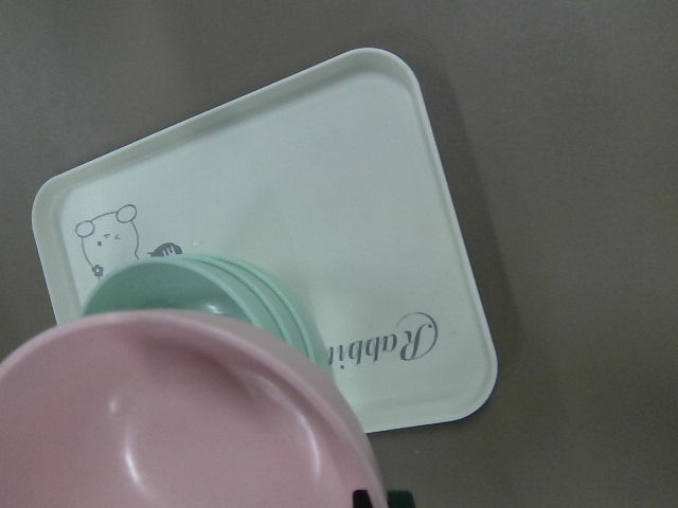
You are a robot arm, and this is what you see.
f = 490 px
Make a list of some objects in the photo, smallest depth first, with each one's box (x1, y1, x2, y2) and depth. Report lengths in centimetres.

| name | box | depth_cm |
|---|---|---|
| green bowl | [83, 256, 282, 337] | 27.1 |
| white rectangular tray | [33, 49, 497, 432] | 30.3 |

